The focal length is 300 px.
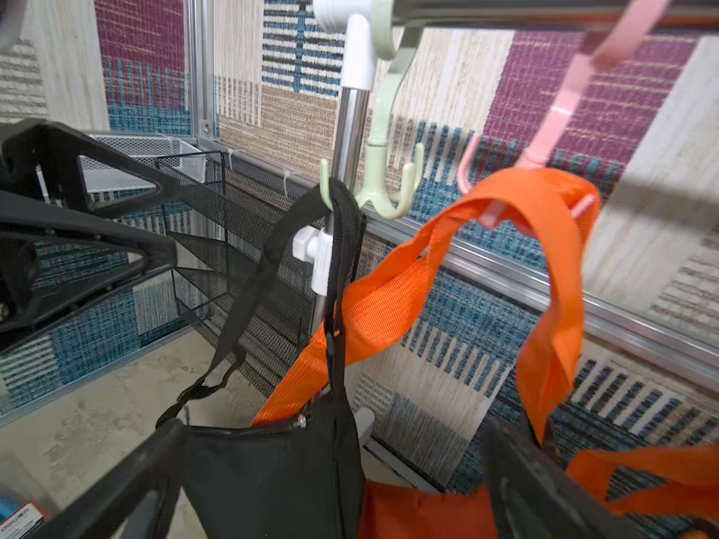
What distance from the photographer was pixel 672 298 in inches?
12.61

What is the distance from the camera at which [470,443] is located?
1.645 feet

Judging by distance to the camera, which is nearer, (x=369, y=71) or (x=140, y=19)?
(x=369, y=71)

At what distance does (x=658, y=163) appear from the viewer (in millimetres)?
291

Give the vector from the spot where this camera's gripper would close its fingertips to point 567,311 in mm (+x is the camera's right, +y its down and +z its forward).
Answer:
(107, -31, 60)

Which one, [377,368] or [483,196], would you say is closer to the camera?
[483,196]

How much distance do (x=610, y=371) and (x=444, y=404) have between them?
8.77 inches

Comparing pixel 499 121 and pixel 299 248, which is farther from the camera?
pixel 499 121

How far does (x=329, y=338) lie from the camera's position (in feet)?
0.740

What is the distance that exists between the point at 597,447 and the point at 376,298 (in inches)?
15.19

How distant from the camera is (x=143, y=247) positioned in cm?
14.0

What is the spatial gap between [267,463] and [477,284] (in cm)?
32.2

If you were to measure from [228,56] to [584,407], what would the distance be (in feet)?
2.348

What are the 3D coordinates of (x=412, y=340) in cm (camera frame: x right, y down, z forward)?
(8.4, 10.7, 50.3)

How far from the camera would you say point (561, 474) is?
75 mm

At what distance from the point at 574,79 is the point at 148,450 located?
223 millimetres

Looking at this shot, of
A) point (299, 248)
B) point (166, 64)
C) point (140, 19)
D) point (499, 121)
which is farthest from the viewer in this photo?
point (166, 64)

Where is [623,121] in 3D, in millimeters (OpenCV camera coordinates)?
(236, -124, 292)

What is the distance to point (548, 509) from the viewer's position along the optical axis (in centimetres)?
7.2

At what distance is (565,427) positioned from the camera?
41.5cm

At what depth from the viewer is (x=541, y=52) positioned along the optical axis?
303 mm

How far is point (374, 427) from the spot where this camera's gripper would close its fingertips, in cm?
55.1

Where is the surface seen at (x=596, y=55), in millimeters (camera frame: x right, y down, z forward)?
(97, -83, 133)

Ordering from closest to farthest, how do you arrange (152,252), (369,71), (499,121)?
(152,252)
(369,71)
(499,121)

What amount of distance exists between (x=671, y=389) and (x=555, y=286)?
326mm

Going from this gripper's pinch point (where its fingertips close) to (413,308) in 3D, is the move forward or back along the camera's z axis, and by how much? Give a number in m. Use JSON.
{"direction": "forward", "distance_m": 0.111}

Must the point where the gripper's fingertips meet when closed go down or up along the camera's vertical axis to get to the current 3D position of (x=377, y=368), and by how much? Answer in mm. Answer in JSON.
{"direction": "down", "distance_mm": 118}
